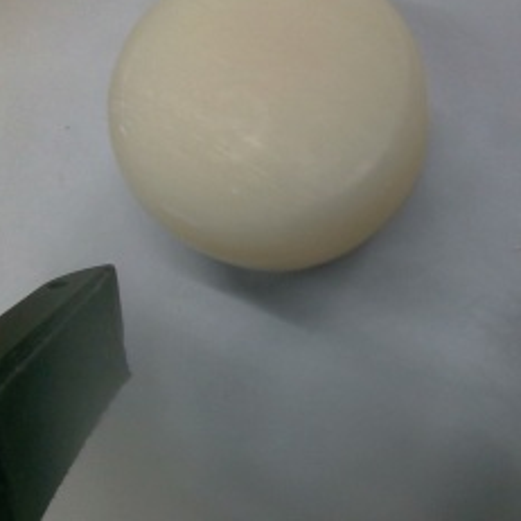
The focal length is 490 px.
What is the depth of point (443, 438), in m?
0.114
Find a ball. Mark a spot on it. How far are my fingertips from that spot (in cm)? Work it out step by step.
Where the fingertips would meet: at (351, 278), depth ≈ 11.2 cm
Ball: at (271, 120), depth ≈ 9.4 cm
Forward = object depth - fingertip depth = 9.4 - 11.2 = -1.8 cm
Right of the fingertips ≈ -1.7 cm
Down from the fingertips ≈ -3.1 cm
Distance = √(forward² + right² + down²) = √((-1.8)² + (-1.7)² + (-3.1)²) = 4.0 cm
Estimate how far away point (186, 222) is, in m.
0.095
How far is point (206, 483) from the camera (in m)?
0.118
